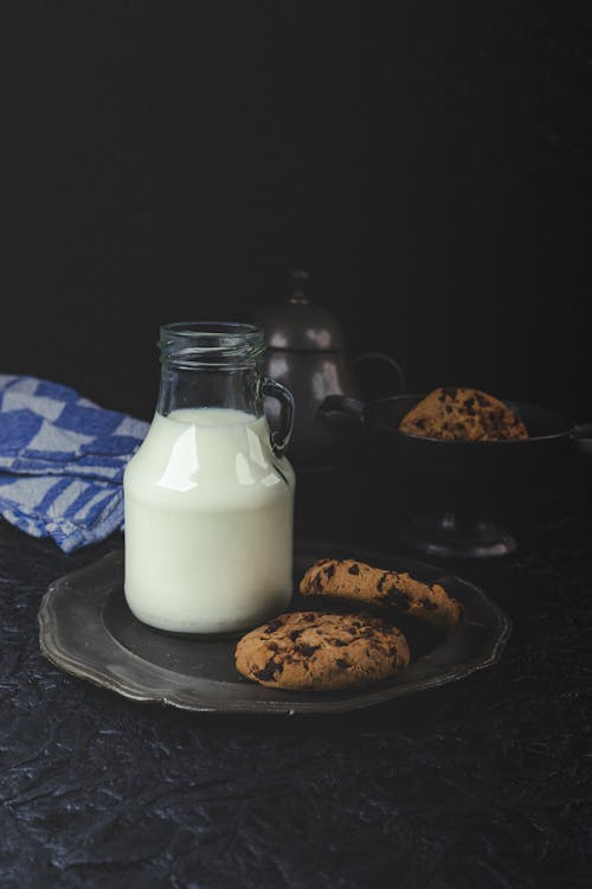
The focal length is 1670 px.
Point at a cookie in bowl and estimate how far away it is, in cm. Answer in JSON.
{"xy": [463, 417], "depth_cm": 95.4}
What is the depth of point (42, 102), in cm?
119.9
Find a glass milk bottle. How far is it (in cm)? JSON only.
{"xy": [211, 487], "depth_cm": 81.1}
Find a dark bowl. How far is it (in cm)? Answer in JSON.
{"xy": [467, 452], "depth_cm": 93.4}
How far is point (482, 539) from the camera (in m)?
0.986
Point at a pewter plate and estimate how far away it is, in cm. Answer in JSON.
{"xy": [210, 664], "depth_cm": 78.9}
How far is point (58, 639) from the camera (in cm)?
79.3
